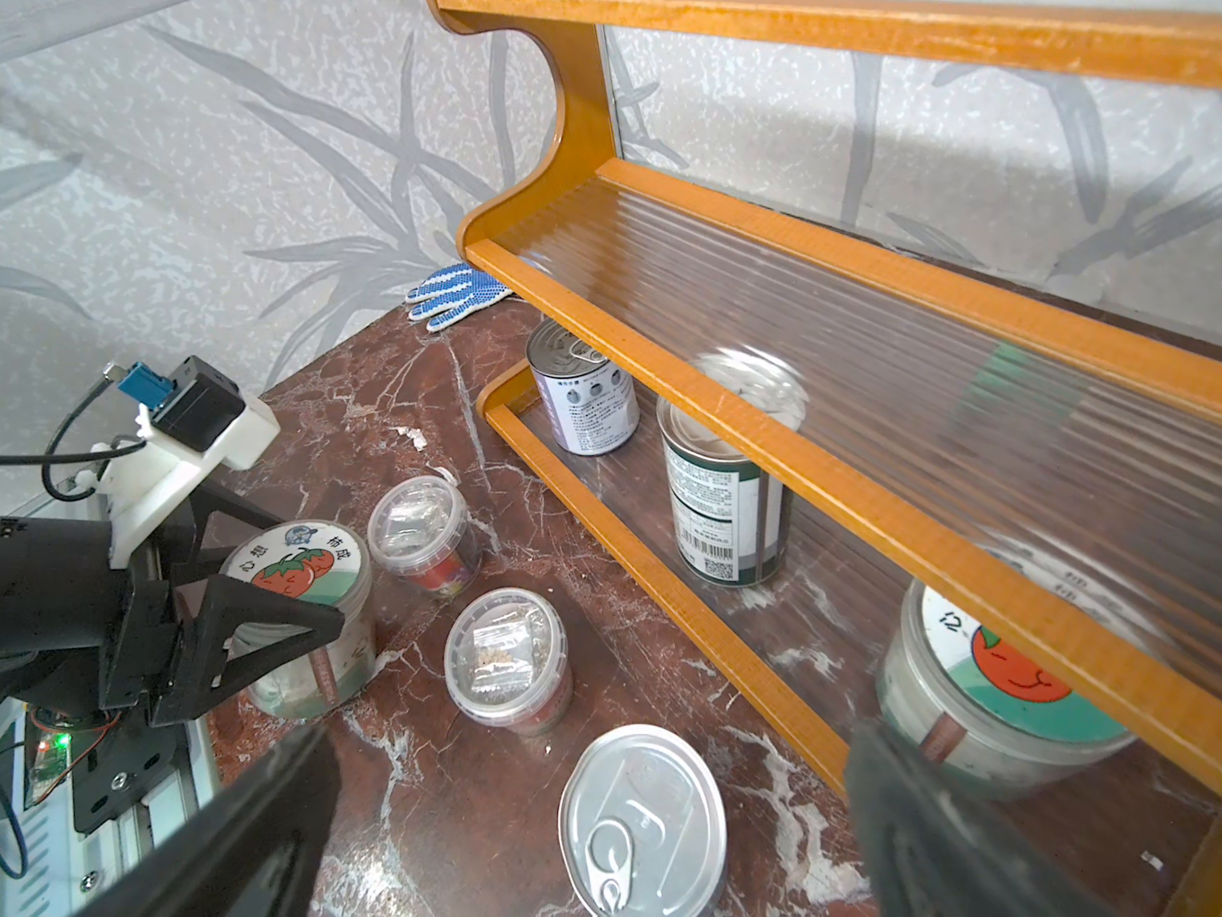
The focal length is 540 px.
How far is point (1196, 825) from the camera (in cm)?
24.7
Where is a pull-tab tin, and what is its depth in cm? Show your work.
Location: (639, 813)
Edges: (559, 820), (725, 820)
Size in the image = 725 - 559 = 166 px
Real size ~ 7.5 cm
Distance = focal length * real size / size in the image = 540 * 7.5 / 166 = 24.4 cm
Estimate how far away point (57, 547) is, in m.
0.250
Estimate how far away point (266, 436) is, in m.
0.275
